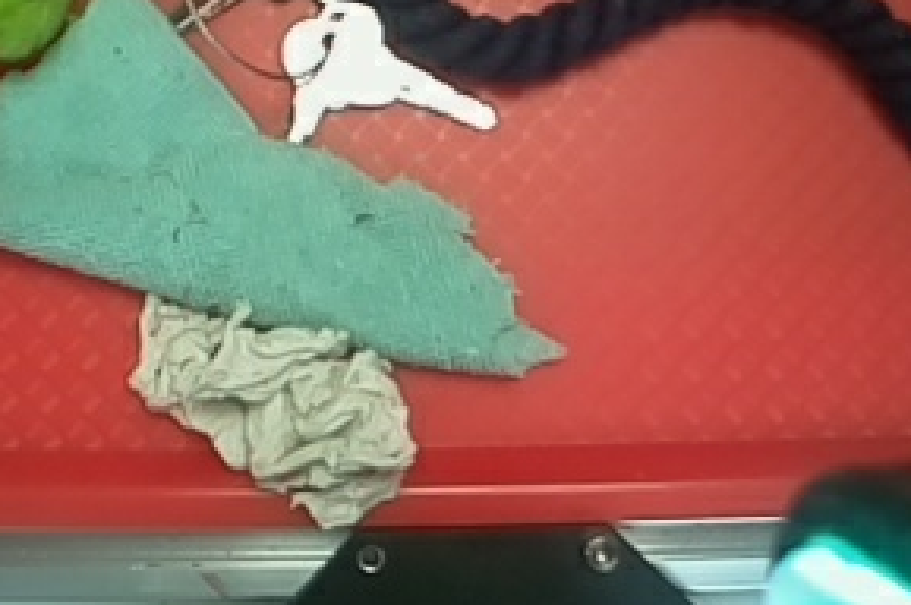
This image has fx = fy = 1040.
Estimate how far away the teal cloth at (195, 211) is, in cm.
27.5
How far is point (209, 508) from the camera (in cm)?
26.5
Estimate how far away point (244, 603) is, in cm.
27.3
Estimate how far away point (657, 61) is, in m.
0.286
